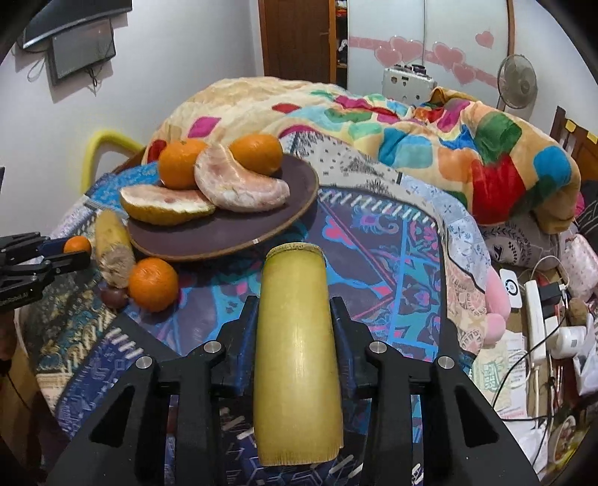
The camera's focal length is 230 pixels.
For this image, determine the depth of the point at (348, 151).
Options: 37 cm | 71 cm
37 cm
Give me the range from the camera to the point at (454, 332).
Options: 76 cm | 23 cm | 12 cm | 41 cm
12 cm
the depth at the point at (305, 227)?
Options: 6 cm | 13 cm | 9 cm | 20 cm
20 cm
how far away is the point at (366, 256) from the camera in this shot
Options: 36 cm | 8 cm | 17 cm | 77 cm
17 cm
